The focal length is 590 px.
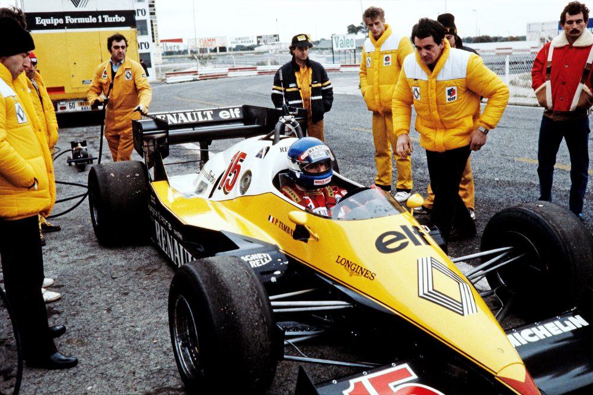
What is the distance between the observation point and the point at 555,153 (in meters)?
5.72

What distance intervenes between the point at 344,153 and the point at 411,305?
6.77 m

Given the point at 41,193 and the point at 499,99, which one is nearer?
the point at 41,193

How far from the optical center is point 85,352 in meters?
3.70

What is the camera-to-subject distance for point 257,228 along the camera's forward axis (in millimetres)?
4164

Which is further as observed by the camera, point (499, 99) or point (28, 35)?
point (499, 99)

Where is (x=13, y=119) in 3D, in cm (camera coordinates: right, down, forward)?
(-155, -43, 325)

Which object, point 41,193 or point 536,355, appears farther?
point 41,193

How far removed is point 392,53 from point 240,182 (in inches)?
113

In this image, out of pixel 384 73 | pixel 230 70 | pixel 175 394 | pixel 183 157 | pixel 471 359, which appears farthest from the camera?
pixel 230 70

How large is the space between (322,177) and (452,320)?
1.52m

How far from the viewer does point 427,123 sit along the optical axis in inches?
196

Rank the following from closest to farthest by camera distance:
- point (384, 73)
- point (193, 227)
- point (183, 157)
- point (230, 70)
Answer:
point (193, 227) → point (384, 73) → point (183, 157) → point (230, 70)

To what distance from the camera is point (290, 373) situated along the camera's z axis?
333 centimetres

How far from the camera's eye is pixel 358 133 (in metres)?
11.5

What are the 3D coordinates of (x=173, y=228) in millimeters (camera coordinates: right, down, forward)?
(-982, 246, 4738)

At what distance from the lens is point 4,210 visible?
10.7ft

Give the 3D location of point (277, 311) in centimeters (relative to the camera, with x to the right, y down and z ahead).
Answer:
(-10, 61, 316)

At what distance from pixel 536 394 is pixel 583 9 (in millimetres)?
4184

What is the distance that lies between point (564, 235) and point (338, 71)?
3192cm

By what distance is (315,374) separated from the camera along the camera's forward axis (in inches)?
131

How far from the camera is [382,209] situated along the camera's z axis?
3434mm

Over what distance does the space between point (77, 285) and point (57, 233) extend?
1613 millimetres
